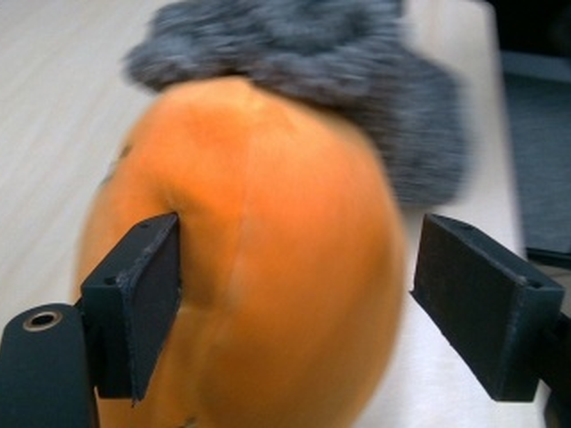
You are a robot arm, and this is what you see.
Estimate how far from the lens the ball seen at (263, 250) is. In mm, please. 89 mm
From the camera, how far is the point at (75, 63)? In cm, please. 37.4 cm
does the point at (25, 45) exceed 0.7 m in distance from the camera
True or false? false
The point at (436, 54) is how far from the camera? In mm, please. 330 mm
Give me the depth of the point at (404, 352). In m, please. 0.185 m
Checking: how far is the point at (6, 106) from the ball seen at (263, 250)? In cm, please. 36.8 cm
